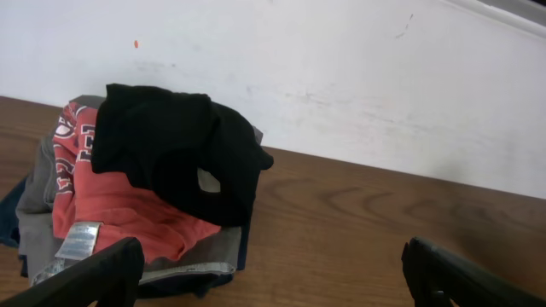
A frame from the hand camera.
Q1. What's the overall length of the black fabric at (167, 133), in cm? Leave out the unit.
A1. 19.5

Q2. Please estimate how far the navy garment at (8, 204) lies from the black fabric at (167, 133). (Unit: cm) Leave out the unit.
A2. 25.4

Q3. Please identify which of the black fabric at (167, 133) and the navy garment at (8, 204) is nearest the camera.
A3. black fabric

